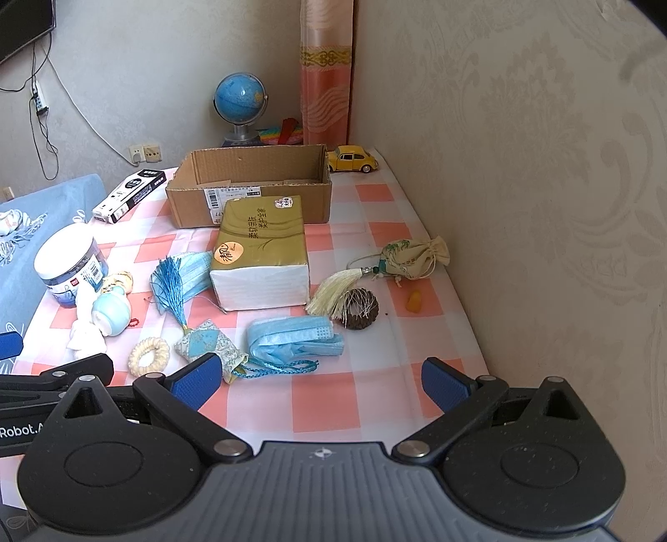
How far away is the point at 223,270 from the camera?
0.281 m

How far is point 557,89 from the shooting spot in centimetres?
14.8

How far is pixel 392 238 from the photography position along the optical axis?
1.339ft

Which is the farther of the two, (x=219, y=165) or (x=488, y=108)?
(x=219, y=165)

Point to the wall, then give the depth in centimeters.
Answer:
(542, 188), 19.5 centimeters

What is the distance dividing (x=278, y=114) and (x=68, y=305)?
1.203 m

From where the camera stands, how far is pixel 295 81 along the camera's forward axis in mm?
1111

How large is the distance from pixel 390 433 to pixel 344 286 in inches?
6.48

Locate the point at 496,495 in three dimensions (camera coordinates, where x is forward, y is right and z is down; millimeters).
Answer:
(38, 30, 36)

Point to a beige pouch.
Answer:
(413, 257)

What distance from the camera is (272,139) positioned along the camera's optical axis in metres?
1.111

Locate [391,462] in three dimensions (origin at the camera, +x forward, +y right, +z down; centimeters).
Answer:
(5.2, 1.3, 3.4)

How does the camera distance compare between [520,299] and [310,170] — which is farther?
[310,170]

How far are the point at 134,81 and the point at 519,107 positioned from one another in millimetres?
1468

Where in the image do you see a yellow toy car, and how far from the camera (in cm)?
(352, 159), 53.0 cm

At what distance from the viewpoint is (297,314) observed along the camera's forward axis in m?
0.321

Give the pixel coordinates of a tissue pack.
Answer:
(261,254)

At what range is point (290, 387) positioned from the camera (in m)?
0.262

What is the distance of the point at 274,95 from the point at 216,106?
0.904 ft

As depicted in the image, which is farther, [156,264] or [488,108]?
[156,264]

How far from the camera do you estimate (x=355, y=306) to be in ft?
1.012
